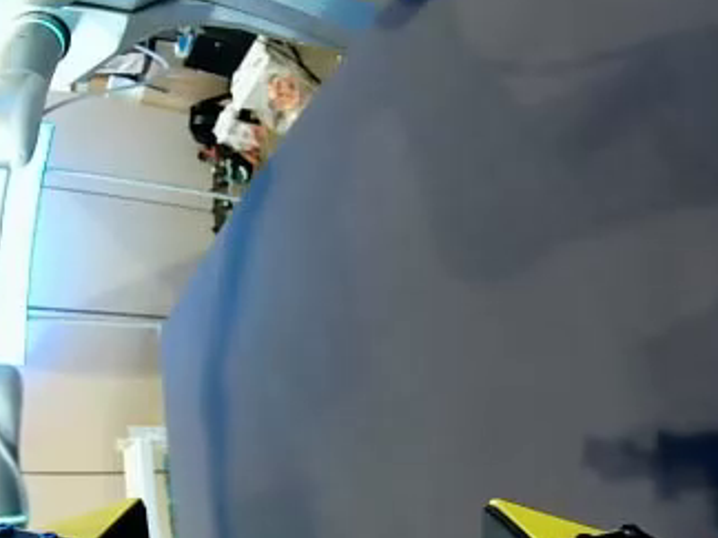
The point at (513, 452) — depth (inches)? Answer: 12.8 in.
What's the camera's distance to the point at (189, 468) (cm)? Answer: 90.3 cm.
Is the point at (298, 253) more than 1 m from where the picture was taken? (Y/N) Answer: N.
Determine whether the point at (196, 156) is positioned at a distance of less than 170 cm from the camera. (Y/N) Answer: N.
